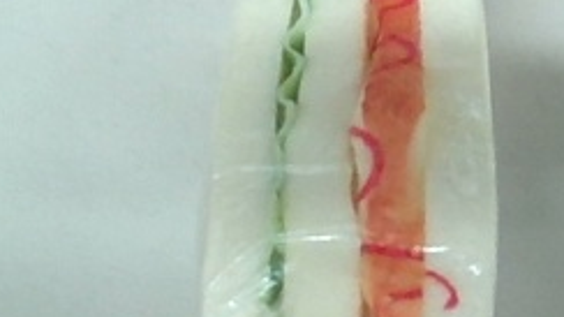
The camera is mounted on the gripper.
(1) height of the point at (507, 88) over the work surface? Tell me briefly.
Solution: Its height is 0.000 metres.
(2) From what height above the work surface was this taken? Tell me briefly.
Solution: It's 0.246 metres up.
